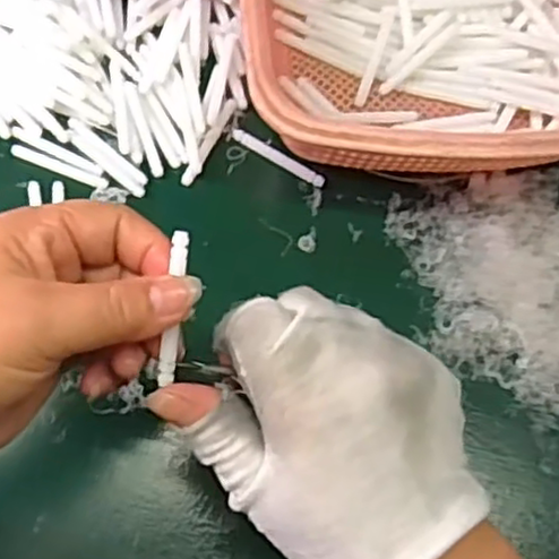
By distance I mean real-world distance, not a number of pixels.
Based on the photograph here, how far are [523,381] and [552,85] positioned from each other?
0.557 feet

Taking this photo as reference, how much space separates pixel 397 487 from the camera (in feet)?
0.906

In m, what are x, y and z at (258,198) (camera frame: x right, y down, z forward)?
(-0.013, -0.045, 0.436)

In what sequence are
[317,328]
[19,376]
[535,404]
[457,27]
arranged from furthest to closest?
[457,27] > [535,404] > [317,328] > [19,376]

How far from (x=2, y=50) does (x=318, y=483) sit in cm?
32.2

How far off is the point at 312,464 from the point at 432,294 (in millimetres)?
177

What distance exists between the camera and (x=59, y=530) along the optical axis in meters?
0.368

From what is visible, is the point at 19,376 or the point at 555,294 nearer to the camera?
the point at 19,376

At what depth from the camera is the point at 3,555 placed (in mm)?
361

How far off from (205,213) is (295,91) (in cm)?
8.7

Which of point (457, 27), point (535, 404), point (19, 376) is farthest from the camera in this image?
point (457, 27)

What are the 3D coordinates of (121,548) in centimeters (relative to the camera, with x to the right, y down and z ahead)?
(-7.8, 13.3, 36.8)

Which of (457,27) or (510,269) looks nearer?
(510,269)

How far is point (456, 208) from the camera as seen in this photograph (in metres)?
0.437

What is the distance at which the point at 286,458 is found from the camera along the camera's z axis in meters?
0.272

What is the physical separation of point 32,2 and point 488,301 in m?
0.314

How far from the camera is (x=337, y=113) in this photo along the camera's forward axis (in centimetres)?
44.2

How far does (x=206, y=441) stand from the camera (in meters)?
0.283

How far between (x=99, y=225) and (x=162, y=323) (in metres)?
0.046

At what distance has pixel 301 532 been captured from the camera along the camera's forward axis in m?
0.275

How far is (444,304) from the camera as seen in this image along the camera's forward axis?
421mm

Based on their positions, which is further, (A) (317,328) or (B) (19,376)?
(A) (317,328)

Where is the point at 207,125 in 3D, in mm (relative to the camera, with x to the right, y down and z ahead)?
(-42, -88, 441)
